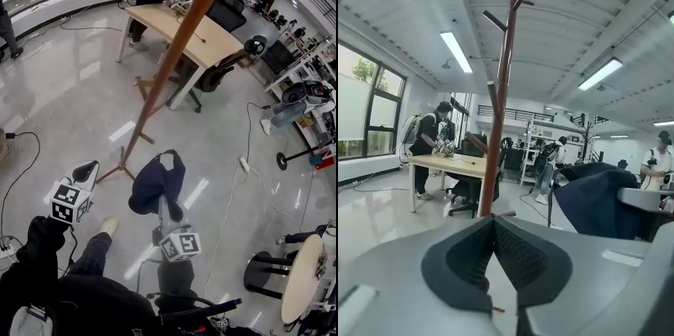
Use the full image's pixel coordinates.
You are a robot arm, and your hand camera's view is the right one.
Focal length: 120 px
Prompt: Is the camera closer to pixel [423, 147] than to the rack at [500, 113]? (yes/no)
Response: No

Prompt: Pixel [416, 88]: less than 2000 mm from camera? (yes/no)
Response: No

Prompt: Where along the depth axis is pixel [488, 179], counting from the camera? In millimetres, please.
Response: 335 mm

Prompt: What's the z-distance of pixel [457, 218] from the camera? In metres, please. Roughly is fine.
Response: 1.50 m

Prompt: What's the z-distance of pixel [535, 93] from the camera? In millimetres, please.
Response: 3433 mm

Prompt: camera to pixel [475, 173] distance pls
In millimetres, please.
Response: 1231 mm

